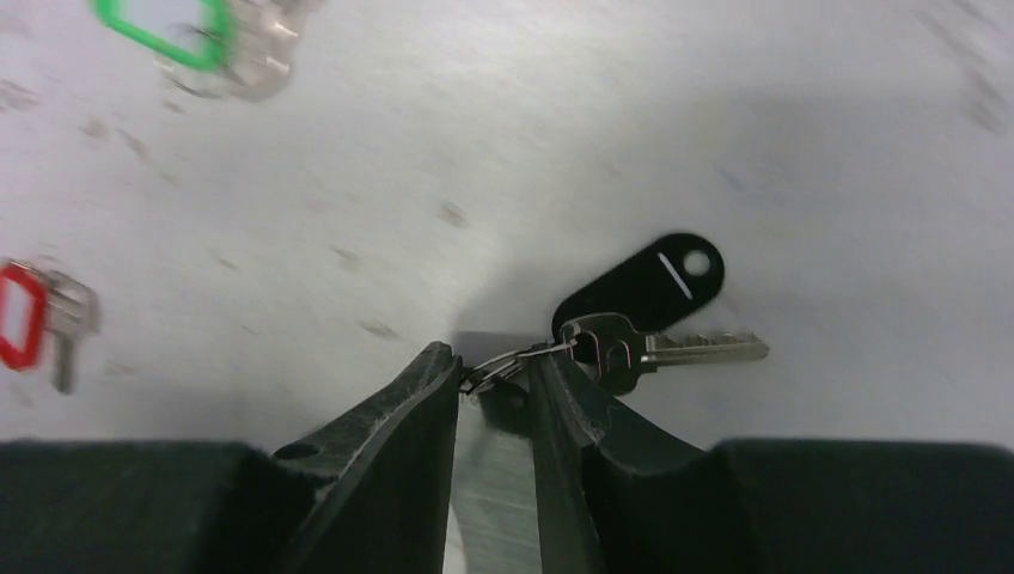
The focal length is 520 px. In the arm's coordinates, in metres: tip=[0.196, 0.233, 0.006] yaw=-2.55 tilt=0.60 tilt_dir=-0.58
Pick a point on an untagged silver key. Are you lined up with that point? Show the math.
Untagged silver key: pixel (631, 353)
Where the gripper would land if it went straight down: (495, 345)
Offset right in the image: about 0.039 m
Offset up in the image: about 0.004 m
Image right, in the arm's axes = (cos(yaw), sin(yaw)) = (cos(-2.55), sin(-2.55)) = (-0.830, -0.558)
Image up, in the arm's axes = (-sin(yaw), cos(yaw)) = (0.558, -0.830)
Move = offset right * image right + offset up * image up = 0.039 * (-0.830, -0.558) + 0.004 * (0.558, -0.830) = (-0.030, -0.025) m
New position = tip + move = (0.196, 0.233) + (-0.030, -0.025) = (0.166, 0.208) m
Length of the move = sqrt((-0.030)^2 + (-0.025)^2) = 0.039 m
Lined up (within 0.02 m)? 0.039 >= 0.02, so no
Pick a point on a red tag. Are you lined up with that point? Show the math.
Red tag: pixel (26, 323)
Where the gripper would land if it went straight down: (495, 345)
Offset right in the image: about -0.186 m
Offset up in the image: about -0.012 m (measured parallel to the ground, though from here the point appears above the landing spot)
Image right, in the arm's axes = (cos(yaw), sin(yaw)) = (cos(-2.55), sin(-2.55)) = (-0.830, -0.558)
Image up, in the arm's axes = (-sin(yaw), cos(yaw)) = (0.558, -0.830)
Move = offset right * image right + offset up * image up = -0.186 * (-0.830, -0.558) + (-0.012) * (0.558, -0.830) = (0.148, 0.114) m
New position = tip + move = (0.196, 0.233) + (0.148, 0.114) = (0.344, 0.347) m
Length of the move = sqrt(0.148^2 + 0.114^2) = 0.187 m
Lined up (within 0.02 m)? 0.187 >= 0.02, so no
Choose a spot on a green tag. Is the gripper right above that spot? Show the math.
Green tag: pixel (181, 26)
Where the gripper would land if it went straight down: (495, 345)
Offset right in the image: about -0.094 m
Offset up in the image: about 0.088 m
Image right, in the arm's axes = (cos(yaw), sin(yaw)) = (cos(-2.55), sin(-2.55)) = (-0.830, -0.558)
Image up, in the arm's axes = (-sin(yaw), cos(yaw)) = (0.558, -0.830)
Move = offset right * image right + offset up * image up = -0.094 * (-0.830, -0.558) + 0.088 * (0.558, -0.830) = (0.127, -0.021) m
New position = tip + move = (0.196, 0.233) + (0.127, -0.021) = (0.323, 0.212) m
Length of the move = sqrt(0.127^2 + (-0.021)^2) = 0.129 m
Lined up (within 0.02 m)? 0.129 >= 0.02, so no
